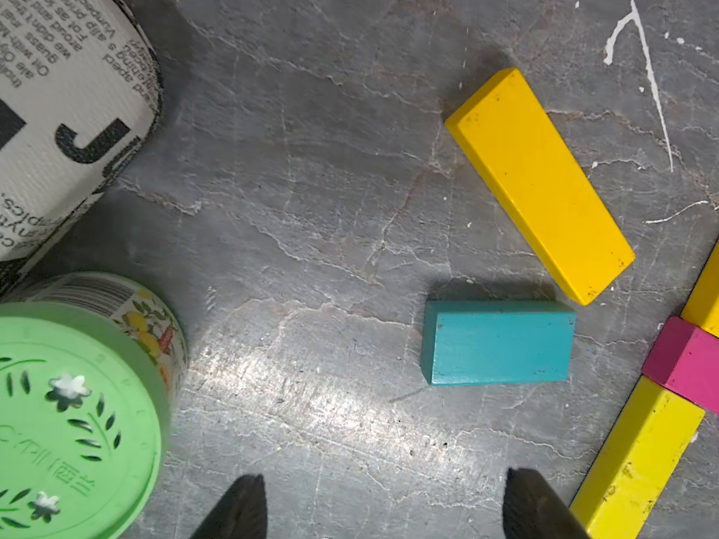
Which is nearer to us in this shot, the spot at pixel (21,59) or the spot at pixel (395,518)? The spot at pixel (21,59) is closer to the camera.
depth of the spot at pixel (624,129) It's roughly 19.2 centimetres from the lens.
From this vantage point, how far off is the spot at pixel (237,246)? That's 17.7 centimetres.
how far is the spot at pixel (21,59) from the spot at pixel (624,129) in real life approx 21.1 centimetres
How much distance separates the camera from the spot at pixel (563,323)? Roughly 19.1 centimetres.
